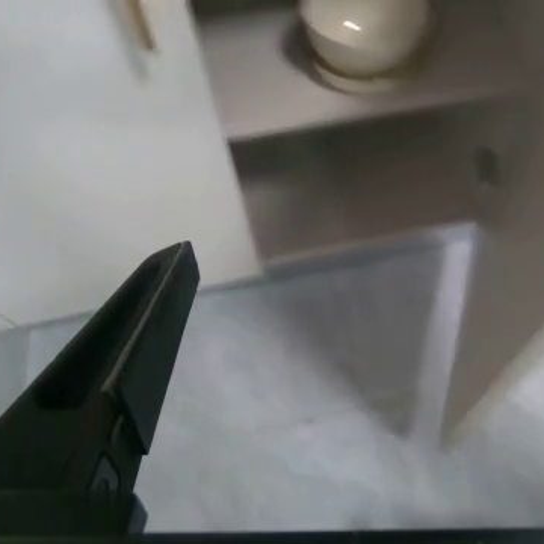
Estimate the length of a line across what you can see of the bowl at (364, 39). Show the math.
Actual size ≈ 13.8 cm
Edge pixels: (310, 39), (423, 39)
Apparent size = 423 - 310 = 113 px
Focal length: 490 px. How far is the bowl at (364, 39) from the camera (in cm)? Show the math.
Depth = focal length · actual size / apparent size = 490 · 13.8 / 113 = 59.8 cm
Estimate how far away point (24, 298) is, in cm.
73.5
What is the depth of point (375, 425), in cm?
81.7
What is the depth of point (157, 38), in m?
0.438
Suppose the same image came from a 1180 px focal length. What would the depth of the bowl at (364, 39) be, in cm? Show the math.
Depth = focal length · actual size / apparent size = 1180 · 13.8 / 113 = 144.1 cm
